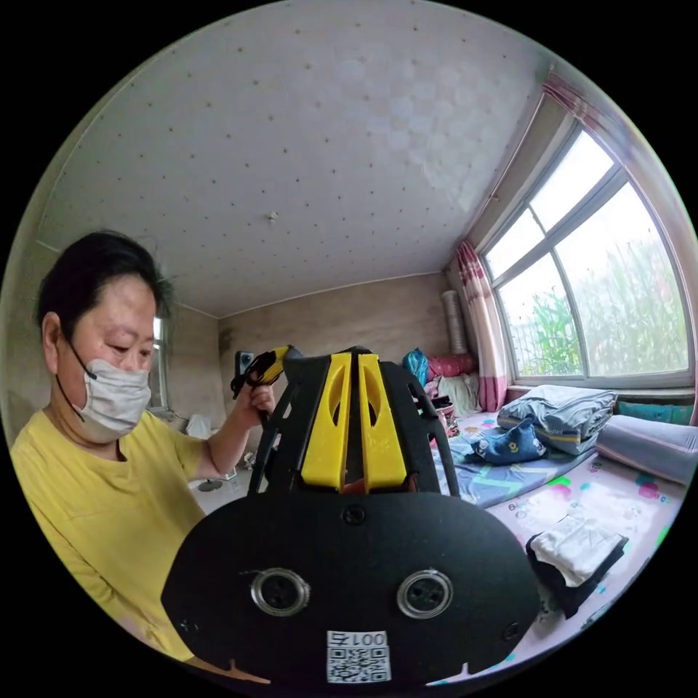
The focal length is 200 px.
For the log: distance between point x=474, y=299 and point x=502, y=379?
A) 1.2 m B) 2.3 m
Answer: A
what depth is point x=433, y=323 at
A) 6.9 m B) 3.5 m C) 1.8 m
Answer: B
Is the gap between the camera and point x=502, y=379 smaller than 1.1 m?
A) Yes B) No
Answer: B
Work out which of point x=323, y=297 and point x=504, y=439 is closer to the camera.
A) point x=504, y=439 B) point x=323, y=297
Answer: A
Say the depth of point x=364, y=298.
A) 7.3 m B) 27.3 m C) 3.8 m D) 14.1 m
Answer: C
